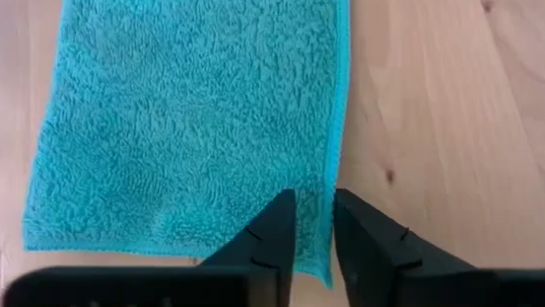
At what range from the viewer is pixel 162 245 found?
14.0cm

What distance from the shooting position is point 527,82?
114 mm

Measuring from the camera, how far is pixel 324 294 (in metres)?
0.123

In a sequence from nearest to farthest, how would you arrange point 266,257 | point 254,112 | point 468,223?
point 266,257 < point 468,223 < point 254,112

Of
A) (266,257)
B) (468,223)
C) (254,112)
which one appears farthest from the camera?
(254,112)

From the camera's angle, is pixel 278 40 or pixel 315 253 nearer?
pixel 315 253

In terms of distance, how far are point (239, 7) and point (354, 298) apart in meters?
0.133

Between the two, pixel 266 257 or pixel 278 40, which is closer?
pixel 266 257

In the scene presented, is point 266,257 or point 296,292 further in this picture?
point 296,292

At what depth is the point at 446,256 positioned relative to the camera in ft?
0.201

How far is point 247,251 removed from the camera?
6.5 centimetres

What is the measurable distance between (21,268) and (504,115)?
23.7 cm

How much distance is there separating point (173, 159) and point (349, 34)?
9.6 centimetres

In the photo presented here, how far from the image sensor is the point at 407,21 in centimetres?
13.1

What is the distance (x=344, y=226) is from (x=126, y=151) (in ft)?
0.372

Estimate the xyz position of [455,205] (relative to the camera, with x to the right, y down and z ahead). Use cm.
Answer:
(6.8, 1.9, 11.5)

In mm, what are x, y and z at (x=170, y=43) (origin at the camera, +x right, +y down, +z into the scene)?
(-50, -54, 157)

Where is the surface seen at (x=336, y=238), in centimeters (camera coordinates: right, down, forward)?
(1.9, 2.6, 9.5)

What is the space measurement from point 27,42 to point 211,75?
0.446ft

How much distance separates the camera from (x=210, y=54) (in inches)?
5.96

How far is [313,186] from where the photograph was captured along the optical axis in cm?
12.9

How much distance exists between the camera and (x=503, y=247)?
10.8cm

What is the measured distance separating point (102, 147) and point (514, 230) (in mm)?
176
